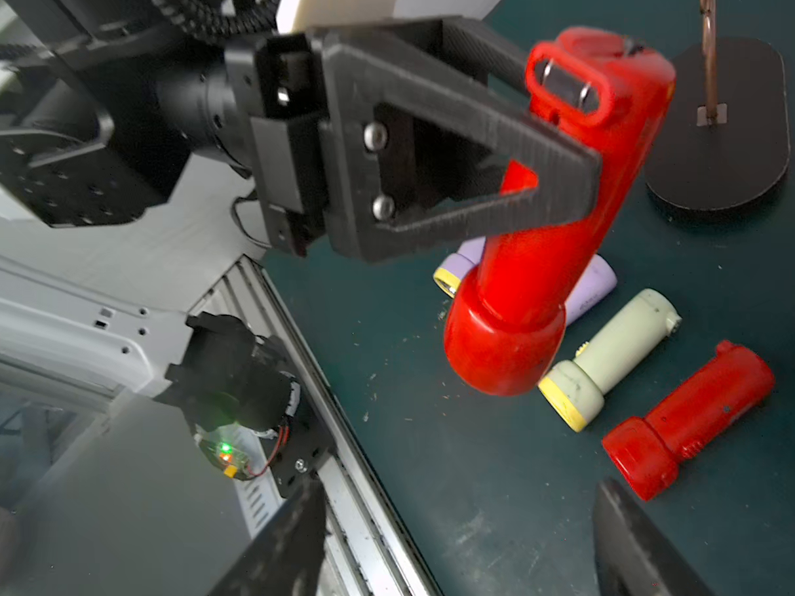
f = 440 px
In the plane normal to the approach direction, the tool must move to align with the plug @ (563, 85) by 2.8 cm right and 7.3 cm up.
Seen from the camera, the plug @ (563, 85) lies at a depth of 11.3 cm.
